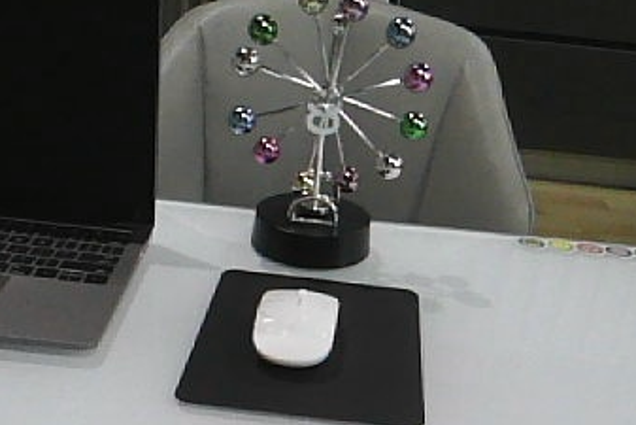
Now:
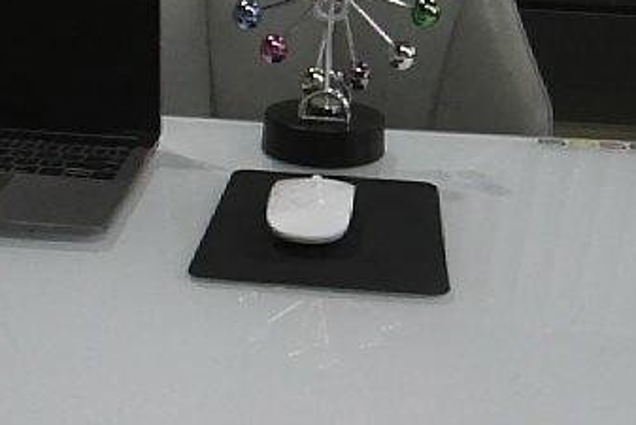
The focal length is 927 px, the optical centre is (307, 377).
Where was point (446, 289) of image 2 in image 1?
[421, 422]
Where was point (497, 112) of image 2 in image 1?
[481, 204]
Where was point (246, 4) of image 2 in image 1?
[241, 111]
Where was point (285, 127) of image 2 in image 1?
[276, 229]
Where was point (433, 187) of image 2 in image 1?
[414, 296]
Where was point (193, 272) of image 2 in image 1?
[180, 397]
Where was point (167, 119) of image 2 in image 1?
[160, 205]
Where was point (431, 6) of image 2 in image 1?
[419, 121]
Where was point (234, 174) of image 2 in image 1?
[224, 275]
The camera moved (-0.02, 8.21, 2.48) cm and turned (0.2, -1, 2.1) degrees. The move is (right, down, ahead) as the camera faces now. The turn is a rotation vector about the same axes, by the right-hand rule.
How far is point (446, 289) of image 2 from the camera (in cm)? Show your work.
Match in image 1: (421, 422)
Lens distortion: small
Corrected for the turn = (421, 422) rotated by (-0.2, 1, -2.1) degrees = (439, 421)
Shift in y = 421 - 289 = 132 px
Pixels from centre = 421 - 377 = 44 px
Depth = (focal length * move down - pixels from centre * move ahead) / shift = (927 * 8.21 - 44 * 2.48) / 132 = (7610.67 - 109.12) / 132 = 7501.55 / 132 = 56.8 cm
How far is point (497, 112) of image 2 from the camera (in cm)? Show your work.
Match in image 1: (481, 204)
Lens distortion: small
Corrected for the turn = (481, 204) rotated by (-0.2, 1, -2.1) degrees = (491, 200)
Shift in y = 200 - 112 = 88 px
Pixels from centre = 200 - 377 = -177 px
Depth = (focal length * move down - pixels from centre * move ahead) / shift = (927 * 8.21 - (-177) * 2.48) / 88 = (7610.67 - (-438.96)) / 88 = 8049.63 / 88 = 91.5 cm
